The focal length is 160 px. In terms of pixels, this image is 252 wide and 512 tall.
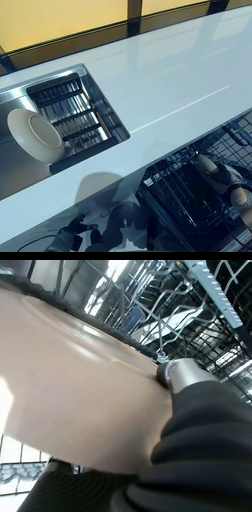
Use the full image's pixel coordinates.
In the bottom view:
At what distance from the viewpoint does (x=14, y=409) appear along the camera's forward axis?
0.073 meters

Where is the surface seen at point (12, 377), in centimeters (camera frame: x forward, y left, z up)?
(7.4, 5.5, 0.4)

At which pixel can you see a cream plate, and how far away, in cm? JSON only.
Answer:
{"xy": [45, 386], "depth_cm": 7.6}

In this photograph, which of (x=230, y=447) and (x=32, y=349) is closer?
(x=230, y=447)

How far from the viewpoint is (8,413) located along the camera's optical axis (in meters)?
0.073

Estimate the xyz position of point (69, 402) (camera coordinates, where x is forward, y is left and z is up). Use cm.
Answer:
(7.8, 2.8, -0.9)

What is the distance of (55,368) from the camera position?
0.257ft

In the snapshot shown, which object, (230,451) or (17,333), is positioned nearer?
(230,451)

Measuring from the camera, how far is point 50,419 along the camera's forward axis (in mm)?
75

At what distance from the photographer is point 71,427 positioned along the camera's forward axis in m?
0.076

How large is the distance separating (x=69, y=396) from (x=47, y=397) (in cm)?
1.1

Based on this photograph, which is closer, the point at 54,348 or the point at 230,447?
the point at 230,447

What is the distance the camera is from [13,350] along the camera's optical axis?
0.075 m

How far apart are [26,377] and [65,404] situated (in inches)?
0.91

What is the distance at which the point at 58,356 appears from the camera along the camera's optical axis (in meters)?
0.080

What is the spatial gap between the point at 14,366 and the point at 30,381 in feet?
0.035

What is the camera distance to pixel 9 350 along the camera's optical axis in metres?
0.075
